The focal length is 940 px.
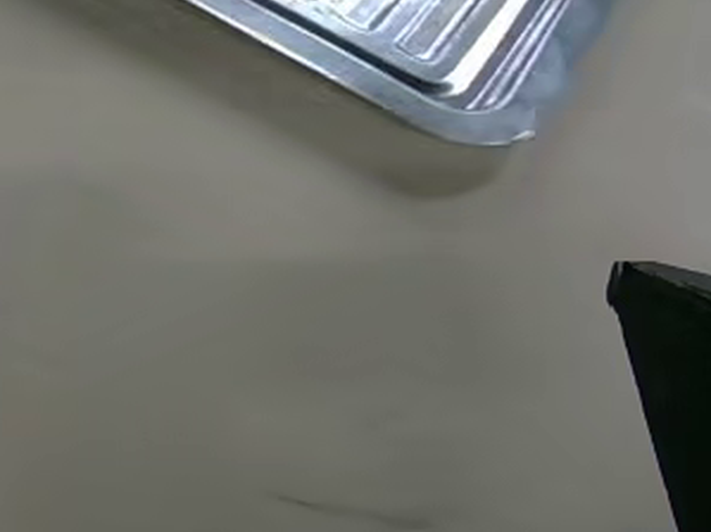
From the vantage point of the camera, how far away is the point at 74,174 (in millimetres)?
143

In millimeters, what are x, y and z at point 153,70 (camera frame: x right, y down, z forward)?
(-35, -34, 157)

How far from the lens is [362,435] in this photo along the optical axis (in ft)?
0.415

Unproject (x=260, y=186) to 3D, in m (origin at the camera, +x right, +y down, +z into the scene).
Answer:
(-0.015, -0.013, 0.149)

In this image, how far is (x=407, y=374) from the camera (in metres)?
0.133

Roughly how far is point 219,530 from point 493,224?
0.219 feet

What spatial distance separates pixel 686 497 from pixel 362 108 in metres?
0.091

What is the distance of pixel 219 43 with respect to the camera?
16.4cm

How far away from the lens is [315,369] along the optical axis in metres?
0.131

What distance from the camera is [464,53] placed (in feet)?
0.568

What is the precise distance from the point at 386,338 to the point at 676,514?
0.173 feet

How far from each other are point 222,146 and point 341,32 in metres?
0.035

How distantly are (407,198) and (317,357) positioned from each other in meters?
0.034

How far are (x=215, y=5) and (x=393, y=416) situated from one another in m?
0.082

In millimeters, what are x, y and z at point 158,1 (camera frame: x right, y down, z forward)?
(-36, -48, 166)

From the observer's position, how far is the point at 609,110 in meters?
0.172

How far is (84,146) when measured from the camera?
0.146 meters

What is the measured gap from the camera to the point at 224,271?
0.453 feet
